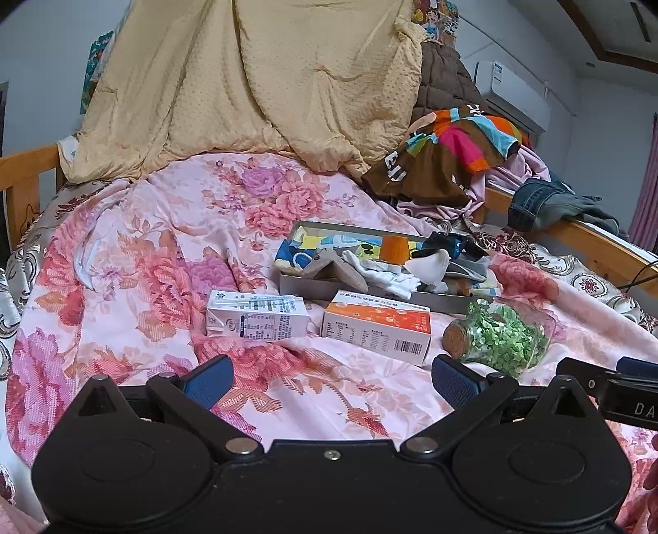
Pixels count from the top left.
- What is the distance between the camera and the white carton near x=257, y=316? Give it in cm. A rough figure will do. Reply in plain English.
- About 32 cm.
- distance from camera to the yellow quilt near x=247, y=86? Give it in cm. A rough figure will do. Reply in plain English.
- 89 cm, roughly.
- Tell me how far into the scene the spot at pixel x=111, y=375 sits, measured from the camera. Give it in cm. A rough figure will do. Reply in plain English.
- Maybe 18 cm.
- Based on this photo, what's the distance between the white carton near x=257, y=316 and the orange box near x=376, y=327? Give it in cm. A rough figure will do. Reply in plain English.
- It's about 13 cm.
- How much farther from the viewer is the spot at pixel x=339, y=125 than the shallow grey tray near x=313, y=284? Give it in cm. A rough figure will do. Reply in plain English.
- 58 cm behind.
- How far does the camera sit from the spot at pixel x=297, y=342? Give it in cm. A rough figure will do. Reply in plain English.
- Somewhere near 33 cm.
